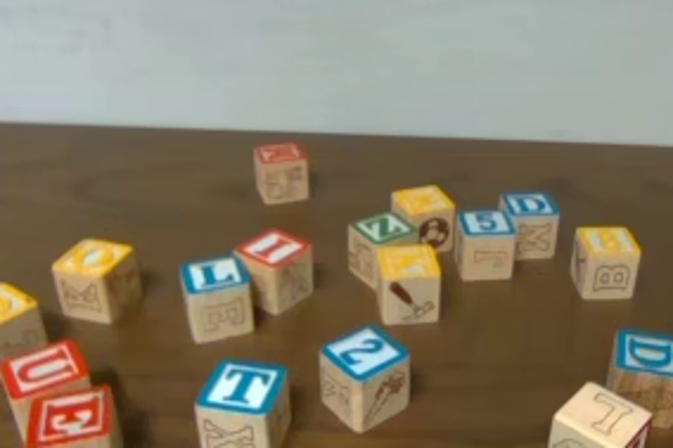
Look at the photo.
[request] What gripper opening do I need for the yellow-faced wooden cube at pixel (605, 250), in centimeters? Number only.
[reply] 3.6
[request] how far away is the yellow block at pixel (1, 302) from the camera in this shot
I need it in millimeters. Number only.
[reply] 355
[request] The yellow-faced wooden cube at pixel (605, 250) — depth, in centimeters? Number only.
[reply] 42.6
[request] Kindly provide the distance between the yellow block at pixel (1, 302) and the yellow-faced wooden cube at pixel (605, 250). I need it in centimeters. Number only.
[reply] 30.4
